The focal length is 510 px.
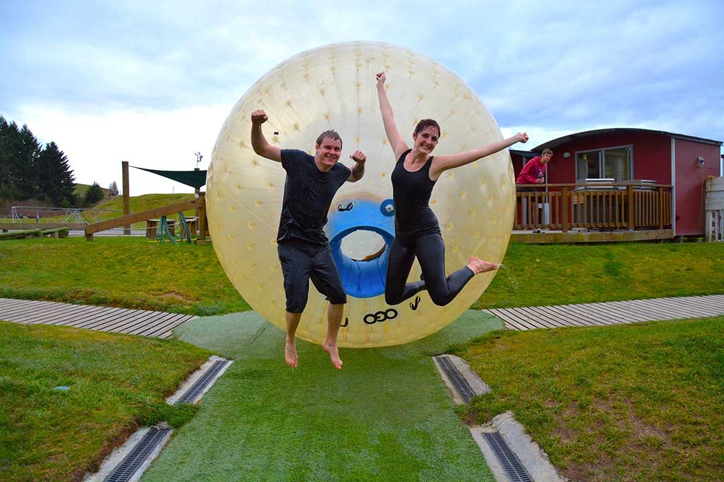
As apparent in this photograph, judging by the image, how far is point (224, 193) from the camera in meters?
4.20

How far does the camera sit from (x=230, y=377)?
485 centimetres

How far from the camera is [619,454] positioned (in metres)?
3.16

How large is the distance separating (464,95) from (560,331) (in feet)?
11.7

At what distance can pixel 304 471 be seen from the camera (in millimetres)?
3188

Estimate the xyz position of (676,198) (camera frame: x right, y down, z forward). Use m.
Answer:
(9.28, -1.26, 15.21)

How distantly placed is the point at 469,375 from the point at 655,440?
1.90m

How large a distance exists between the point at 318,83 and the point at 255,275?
5.31 ft

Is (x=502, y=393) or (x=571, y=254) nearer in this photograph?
(x=502, y=393)

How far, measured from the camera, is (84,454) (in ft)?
10.7

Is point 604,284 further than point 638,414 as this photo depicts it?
Yes

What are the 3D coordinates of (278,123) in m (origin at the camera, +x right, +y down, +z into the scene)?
(-0.64, -0.90, 3.94)

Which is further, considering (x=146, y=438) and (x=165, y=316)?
(x=165, y=316)

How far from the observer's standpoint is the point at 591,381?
3.97 m

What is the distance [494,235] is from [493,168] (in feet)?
1.84

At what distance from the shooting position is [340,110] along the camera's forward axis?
3.92 meters

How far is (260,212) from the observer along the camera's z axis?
13.1 feet

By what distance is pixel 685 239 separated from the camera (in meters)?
16.0

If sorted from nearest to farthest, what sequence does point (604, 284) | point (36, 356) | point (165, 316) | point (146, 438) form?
1. point (146, 438)
2. point (36, 356)
3. point (165, 316)
4. point (604, 284)

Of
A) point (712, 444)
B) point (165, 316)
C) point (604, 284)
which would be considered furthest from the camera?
point (604, 284)

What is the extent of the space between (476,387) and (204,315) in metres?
4.71

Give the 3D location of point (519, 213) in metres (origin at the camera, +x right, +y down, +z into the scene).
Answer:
(4.37, -0.77, 14.31)

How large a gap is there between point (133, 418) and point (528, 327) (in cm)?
502
